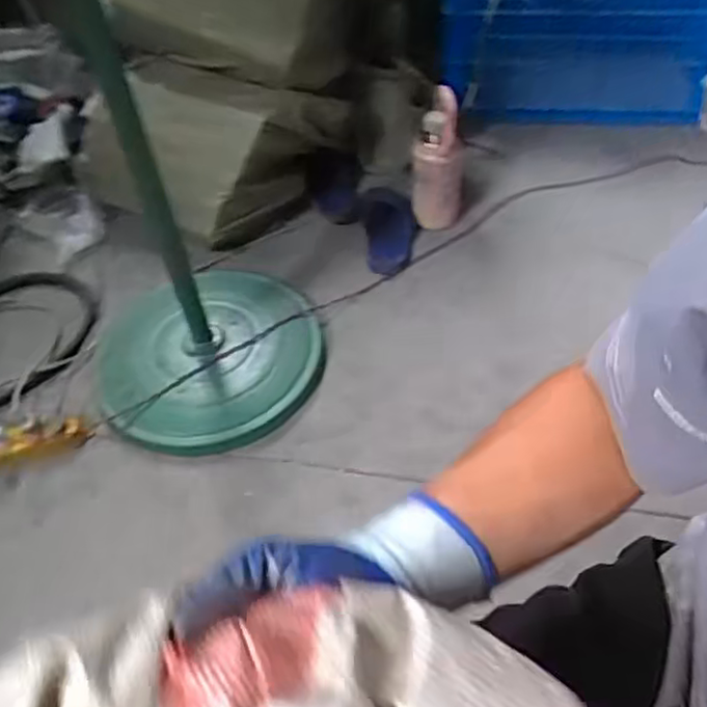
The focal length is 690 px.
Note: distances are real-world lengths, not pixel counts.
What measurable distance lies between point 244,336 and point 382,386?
0.276m

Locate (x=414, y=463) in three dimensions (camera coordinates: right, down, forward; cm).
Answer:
(10.0, 18.0, 113.6)

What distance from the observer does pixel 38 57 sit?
1.867 meters

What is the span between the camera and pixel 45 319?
140.4cm

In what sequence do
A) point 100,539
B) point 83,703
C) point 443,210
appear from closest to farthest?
point 83,703
point 100,539
point 443,210

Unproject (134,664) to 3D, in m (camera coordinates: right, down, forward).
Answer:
(-0.090, 0.128, 0.286)

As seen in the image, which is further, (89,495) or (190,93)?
(190,93)

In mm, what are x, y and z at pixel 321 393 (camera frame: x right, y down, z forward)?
(-56, 71, 1215)

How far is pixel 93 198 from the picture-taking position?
1.542m

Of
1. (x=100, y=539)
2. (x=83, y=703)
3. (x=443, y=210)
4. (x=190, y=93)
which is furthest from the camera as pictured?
(x=443, y=210)

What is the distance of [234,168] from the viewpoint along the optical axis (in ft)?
4.456

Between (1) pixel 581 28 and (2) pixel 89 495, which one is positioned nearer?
(2) pixel 89 495

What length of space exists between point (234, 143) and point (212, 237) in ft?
0.758

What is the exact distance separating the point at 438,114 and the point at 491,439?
43.32 inches

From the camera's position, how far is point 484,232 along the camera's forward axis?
5.117 feet

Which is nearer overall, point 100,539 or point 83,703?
point 83,703

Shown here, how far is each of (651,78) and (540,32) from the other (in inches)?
12.19

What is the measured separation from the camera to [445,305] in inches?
54.24

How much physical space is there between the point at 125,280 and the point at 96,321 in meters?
0.103

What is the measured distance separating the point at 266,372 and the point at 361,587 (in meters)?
0.919

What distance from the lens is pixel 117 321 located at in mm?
1359

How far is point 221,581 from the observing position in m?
0.328

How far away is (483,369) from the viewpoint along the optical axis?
1262 mm
